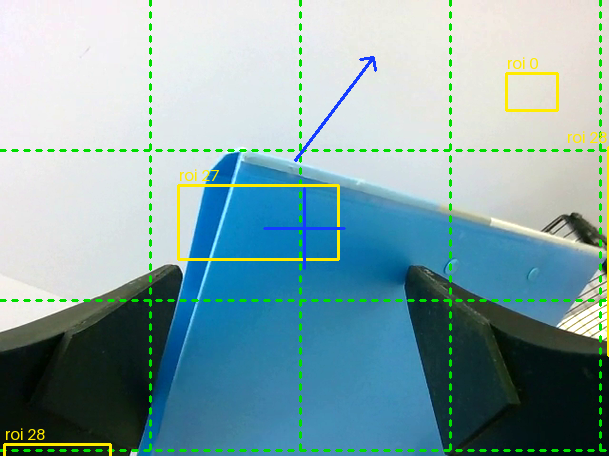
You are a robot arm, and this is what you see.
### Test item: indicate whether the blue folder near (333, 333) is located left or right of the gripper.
Right

